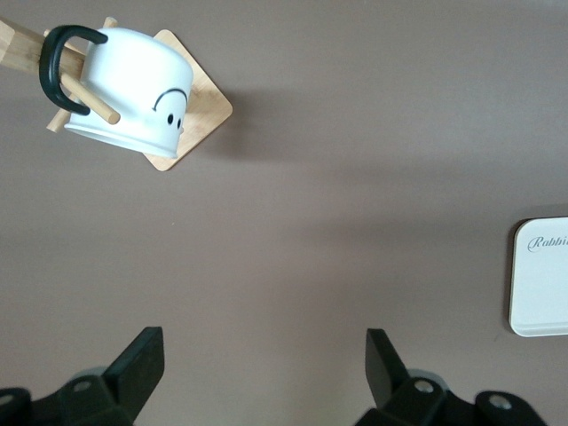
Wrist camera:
> For the fingers to point straight at the cup at <133, 88>, how much horizontal and vertical travel is needed? Report lengths in cm. Roughly is fine.
11 cm left, 15 cm up
